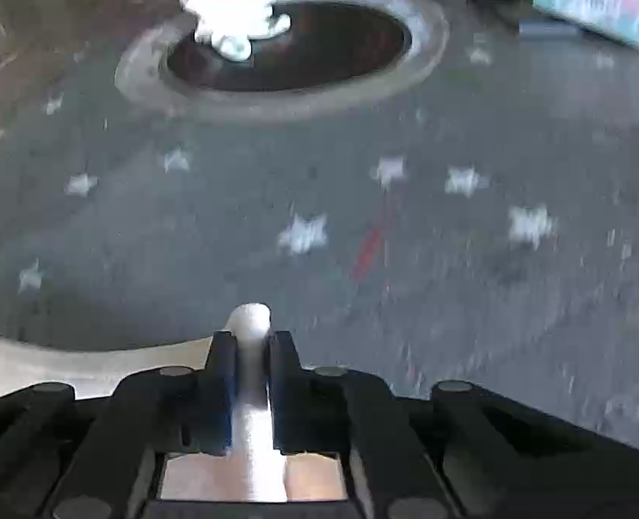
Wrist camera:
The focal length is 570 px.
is point 22,179 closer than 6 inches to the camera No
Work out which of point 323,40 and point 373,309 is closer to the camera. Point 373,309
Depth reading at point 248,48? Approx. 19.2 inches
Point 398,477 — depth? Approx. 2.6 inches
Give me the direct distance from point 248,48 to point 373,309. Approx. 12.7 inches
How far into the scene is point 105,161, counting from the camera? Approx. 14.8 inches
What depth does the camera see point 567,360 at? Approx. 9.1 inches
